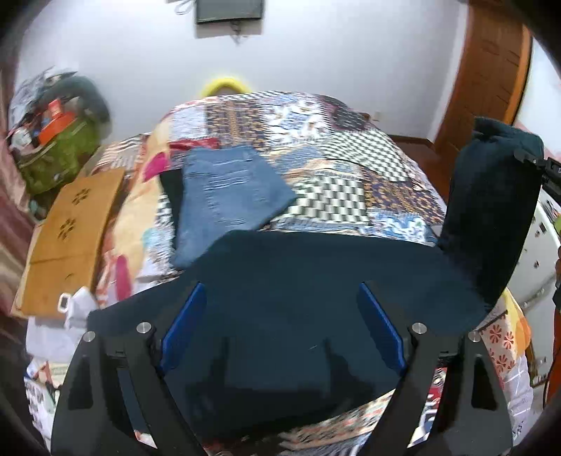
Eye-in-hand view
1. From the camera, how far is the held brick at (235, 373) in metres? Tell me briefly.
I can't see the held brick here.
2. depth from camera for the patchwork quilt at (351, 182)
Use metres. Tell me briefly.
Close to 0.401 metres.
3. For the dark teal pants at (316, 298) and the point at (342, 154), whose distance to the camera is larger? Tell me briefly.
I think the point at (342, 154).
